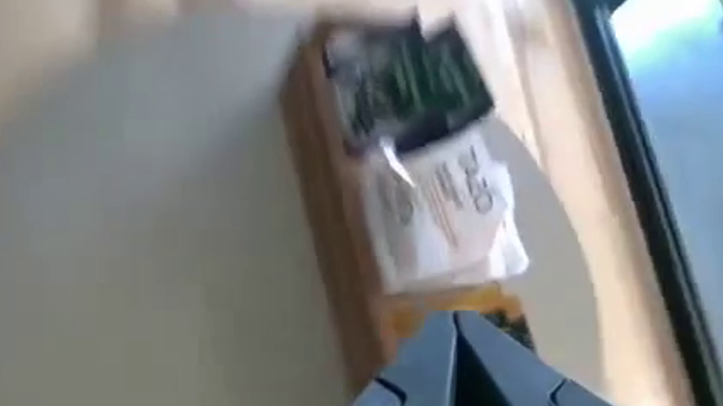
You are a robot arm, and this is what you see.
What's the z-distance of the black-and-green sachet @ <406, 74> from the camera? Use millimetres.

I'd estimate 296mm.

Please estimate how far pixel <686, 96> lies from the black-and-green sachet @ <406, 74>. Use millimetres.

2400mm

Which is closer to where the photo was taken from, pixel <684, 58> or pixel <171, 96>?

Pixel <171, 96> is closest.

